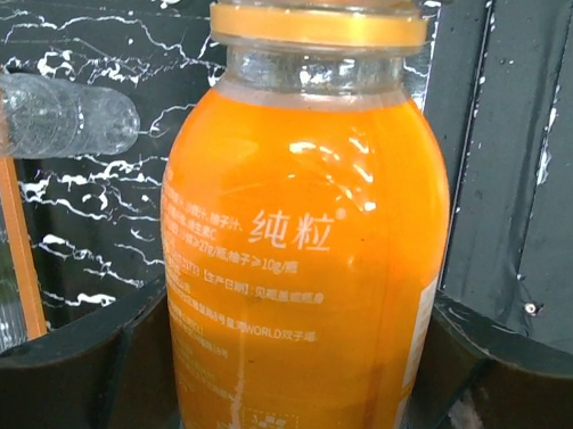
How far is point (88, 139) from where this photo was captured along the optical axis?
0.377m

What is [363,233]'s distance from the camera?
0.073 meters

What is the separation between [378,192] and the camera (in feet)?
0.241

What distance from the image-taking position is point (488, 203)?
380mm

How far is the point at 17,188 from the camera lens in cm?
47.1

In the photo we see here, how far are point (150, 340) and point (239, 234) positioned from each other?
38mm

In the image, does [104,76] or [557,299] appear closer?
[557,299]

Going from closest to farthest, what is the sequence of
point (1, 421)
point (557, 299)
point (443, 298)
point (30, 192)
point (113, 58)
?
point (1, 421) < point (443, 298) < point (557, 299) < point (113, 58) < point (30, 192)

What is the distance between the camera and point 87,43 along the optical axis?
0.452 metres

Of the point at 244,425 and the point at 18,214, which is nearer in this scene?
the point at 244,425

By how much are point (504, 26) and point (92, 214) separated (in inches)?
17.00

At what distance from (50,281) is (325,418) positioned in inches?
19.19

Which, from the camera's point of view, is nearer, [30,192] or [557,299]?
[557,299]

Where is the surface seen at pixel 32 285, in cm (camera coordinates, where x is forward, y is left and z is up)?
(47.4, 26.6, -7.4)

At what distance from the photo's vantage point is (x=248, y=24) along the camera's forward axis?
0.233 ft

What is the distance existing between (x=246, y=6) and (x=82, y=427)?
7.2 cm

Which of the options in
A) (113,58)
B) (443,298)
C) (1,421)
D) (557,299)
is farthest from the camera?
(113,58)

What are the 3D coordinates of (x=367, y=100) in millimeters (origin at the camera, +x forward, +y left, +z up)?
(75, -14, 19)

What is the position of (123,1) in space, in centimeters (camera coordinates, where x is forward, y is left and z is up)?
(43.7, 16.0, 21.0)

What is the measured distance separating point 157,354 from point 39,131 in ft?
0.922

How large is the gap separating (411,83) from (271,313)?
35.3 cm

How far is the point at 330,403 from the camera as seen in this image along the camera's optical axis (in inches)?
3.43

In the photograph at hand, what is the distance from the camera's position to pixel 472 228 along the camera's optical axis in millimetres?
386
